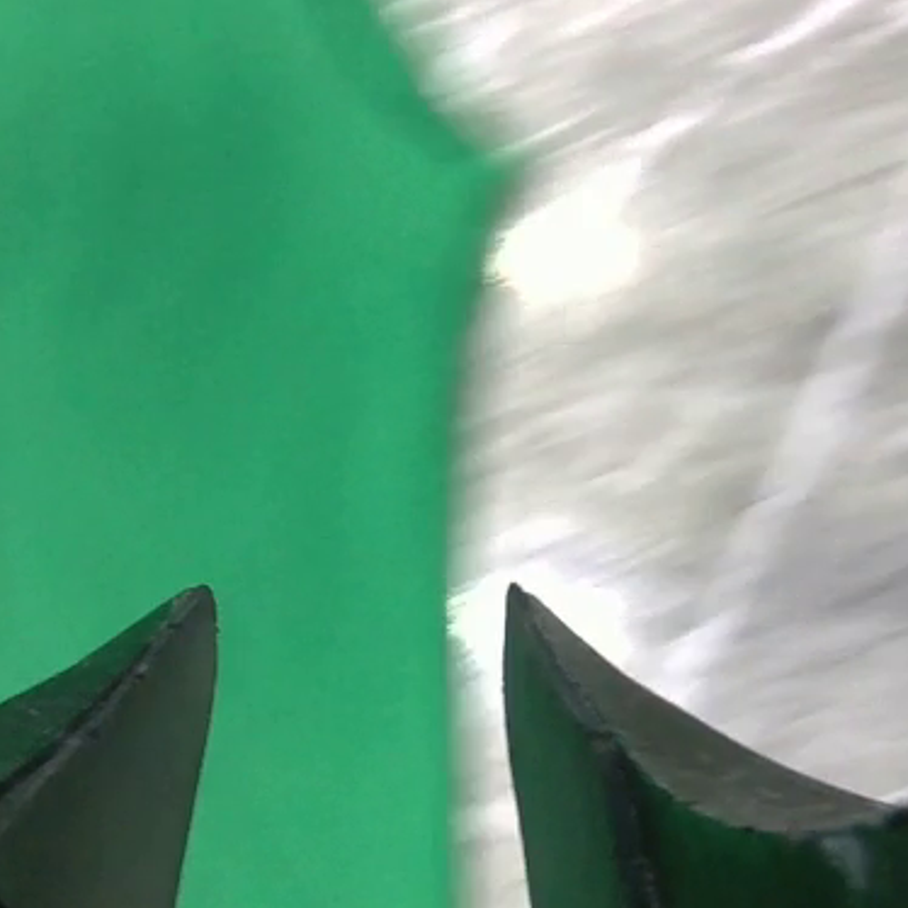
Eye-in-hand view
Is the green cloth @ <112, 219> located on the left relative to the gripper in this image? Return a boolean.

True

Give the along-axis distance from the fingertip plane to the green cloth @ <112, 219>. [centimetres] Tell me briefly.

Looks like 13.2 centimeters.

